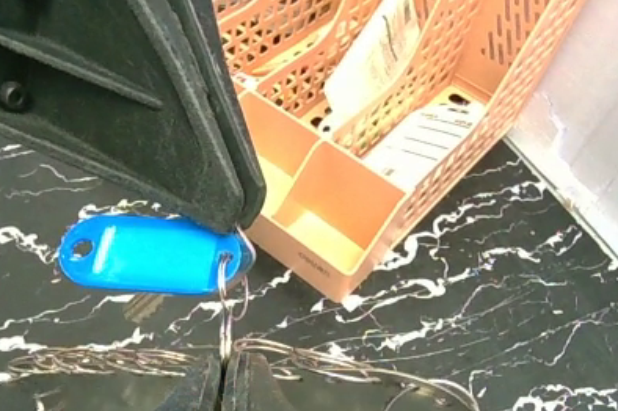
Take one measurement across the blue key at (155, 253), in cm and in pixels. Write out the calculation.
True span ≈ 2.0 cm
Edge pixels: (153, 292), (158, 217)
Apparent span = √((158 − 153)² + (292 − 217)²) = 75 px
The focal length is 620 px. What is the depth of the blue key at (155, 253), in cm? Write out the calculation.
Depth = focal length × true span ÷ apparent span = 620 × 2.0 ÷ 75 = 16.5 cm
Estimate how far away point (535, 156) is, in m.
0.631
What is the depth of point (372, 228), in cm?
51.6
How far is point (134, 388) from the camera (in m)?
0.455
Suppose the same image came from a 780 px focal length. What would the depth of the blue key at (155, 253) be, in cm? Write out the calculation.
Depth = focal length × true span ÷ apparent span = 780 × 2.0 ÷ 75 = 20.8 cm
